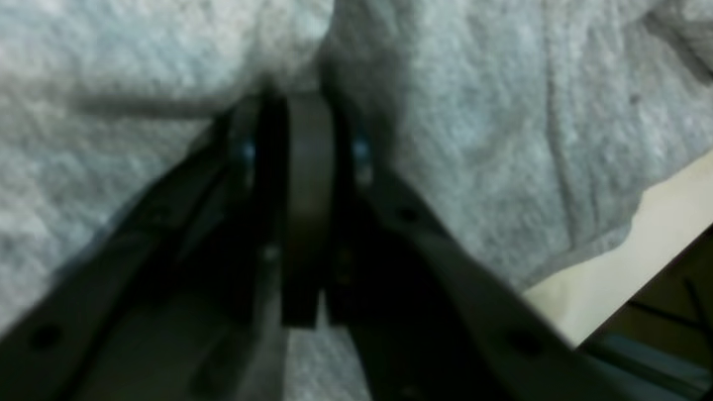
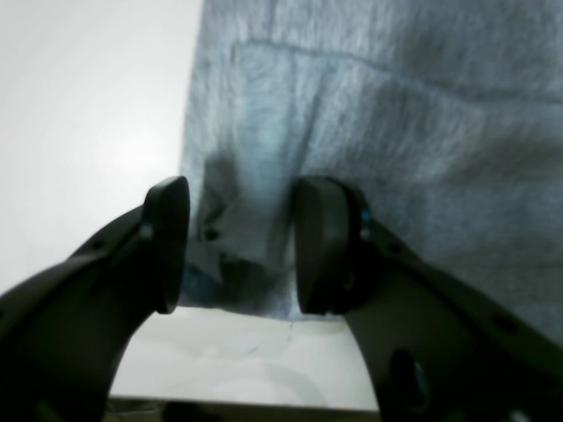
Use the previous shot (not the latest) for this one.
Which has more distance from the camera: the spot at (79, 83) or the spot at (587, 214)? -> The spot at (587, 214), by depth.
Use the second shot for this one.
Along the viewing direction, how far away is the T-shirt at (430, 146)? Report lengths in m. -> Its depth is about 0.129m.
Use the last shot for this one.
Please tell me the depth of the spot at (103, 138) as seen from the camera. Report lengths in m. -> Looks like 0.145m.
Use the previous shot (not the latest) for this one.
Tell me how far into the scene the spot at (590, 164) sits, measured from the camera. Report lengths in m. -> The spot at (590, 164) sits about 0.176m away.
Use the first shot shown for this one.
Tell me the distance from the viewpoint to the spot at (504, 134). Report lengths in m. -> That's 0.158m.
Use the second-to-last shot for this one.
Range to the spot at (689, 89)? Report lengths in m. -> Close to 0.201m.
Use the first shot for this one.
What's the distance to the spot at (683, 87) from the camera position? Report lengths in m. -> 0.199m or so.
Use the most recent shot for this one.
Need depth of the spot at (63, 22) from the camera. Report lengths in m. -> Looks like 0.132m.
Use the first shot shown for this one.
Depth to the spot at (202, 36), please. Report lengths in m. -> 0.107m from the camera.
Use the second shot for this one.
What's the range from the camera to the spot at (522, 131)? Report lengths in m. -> The camera is 0.129m from the spot at (522, 131).
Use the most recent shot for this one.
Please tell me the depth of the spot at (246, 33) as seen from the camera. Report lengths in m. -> Its depth is about 0.128m.
